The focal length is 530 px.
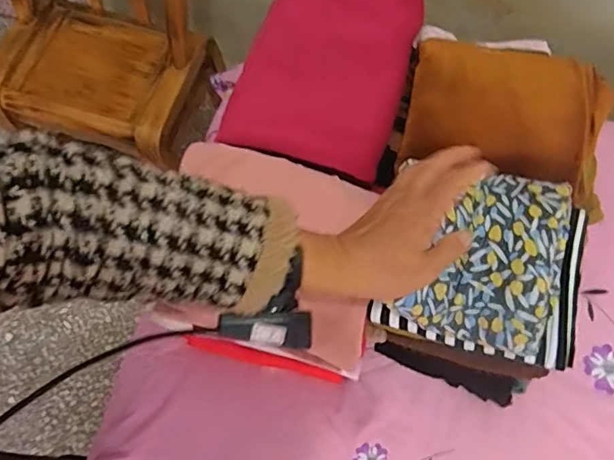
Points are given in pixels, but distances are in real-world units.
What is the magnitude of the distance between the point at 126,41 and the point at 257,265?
91.3cm

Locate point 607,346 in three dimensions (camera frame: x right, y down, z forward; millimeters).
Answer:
(401, 155, 671)

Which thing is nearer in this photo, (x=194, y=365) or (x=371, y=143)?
(x=371, y=143)

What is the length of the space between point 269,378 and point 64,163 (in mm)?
437

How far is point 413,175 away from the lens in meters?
0.437

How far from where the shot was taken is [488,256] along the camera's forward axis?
0.483m

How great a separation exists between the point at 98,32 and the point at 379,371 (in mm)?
903

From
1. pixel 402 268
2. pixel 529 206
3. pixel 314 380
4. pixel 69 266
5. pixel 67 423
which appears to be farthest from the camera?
pixel 67 423

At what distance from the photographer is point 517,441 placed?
2.133 ft

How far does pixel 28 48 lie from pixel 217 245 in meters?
0.969

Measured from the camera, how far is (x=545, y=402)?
0.662 m

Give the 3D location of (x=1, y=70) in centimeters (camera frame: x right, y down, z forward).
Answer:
(-57.9, -30.5, 106.5)

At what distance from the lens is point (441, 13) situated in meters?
1.051

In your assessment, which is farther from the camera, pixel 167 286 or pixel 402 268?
pixel 402 268

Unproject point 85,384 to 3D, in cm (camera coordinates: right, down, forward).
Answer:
(-47.8, 33.7, 120.4)

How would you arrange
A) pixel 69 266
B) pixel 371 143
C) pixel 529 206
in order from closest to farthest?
pixel 69 266
pixel 529 206
pixel 371 143

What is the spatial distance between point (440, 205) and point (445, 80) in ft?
0.663

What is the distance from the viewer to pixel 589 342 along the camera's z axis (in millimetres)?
675

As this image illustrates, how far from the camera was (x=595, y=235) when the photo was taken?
0.705 metres

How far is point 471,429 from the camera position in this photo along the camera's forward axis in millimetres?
661

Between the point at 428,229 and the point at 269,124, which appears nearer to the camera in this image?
the point at 428,229

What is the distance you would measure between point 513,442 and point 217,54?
3.003 ft

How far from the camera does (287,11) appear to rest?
622 mm
